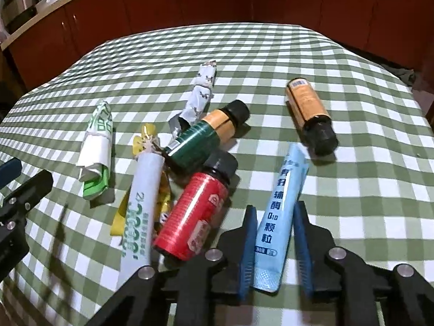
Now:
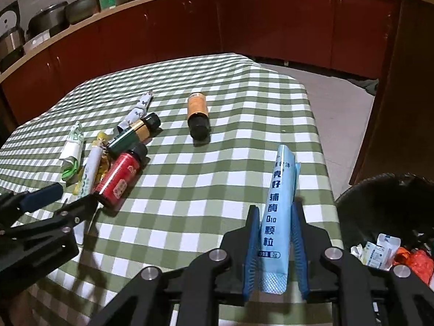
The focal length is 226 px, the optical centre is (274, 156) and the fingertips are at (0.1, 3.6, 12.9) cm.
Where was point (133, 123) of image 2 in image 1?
[207, 115]
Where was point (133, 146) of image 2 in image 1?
[214, 160]
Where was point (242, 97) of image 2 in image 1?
[354, 94]
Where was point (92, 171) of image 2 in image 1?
[150, 199]
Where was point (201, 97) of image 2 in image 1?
[310, 87]
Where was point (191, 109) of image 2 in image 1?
[306, 107]
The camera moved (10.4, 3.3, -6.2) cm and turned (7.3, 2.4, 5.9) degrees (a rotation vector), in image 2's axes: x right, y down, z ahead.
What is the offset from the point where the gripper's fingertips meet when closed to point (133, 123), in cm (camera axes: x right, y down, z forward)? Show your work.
In image 1: (207, 115)
Lens distortion: too large to triangulate
Depth ≈ 21.4 cm
Right of the camera ≈ -15.7 cm
Down from the camera ≈ -3.7 cm
From the fingertips = (right, down, depth) − fingertips = (-15.7, -3.7, 21.4) − (0.1, 3.6, 12.9) = (-15.8, -7.3, 8.5) cm
Between the fingers? no
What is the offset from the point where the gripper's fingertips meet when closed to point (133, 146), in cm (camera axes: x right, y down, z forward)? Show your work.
In image 1: (214, 160)
Lens distortion: too large to triangulate
Depth ≈ 19.0 cm
Right of the camera ≈ -13.9 cm
Down from the camera ≈ -1.0 cm
From the fingertips = (right, down, depth) − fingertips = (-13.9, -1.0, 19.0) − (0.1, 3.6, 12.9) = (-14.0, -4.6, 6.1) cm
Between the fingers? no
